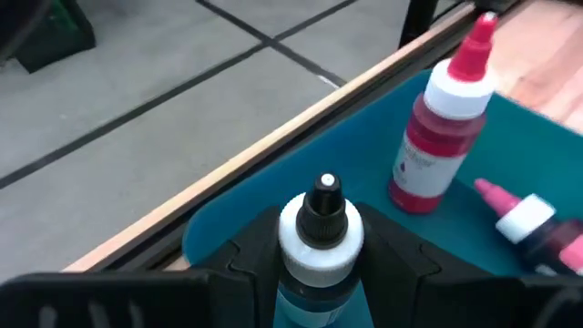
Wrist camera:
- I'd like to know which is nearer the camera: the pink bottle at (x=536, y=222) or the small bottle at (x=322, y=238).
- the small bottle
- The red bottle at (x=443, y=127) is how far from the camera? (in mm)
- approximately 139 mm
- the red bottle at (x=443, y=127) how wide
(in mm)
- approximately 34 mm
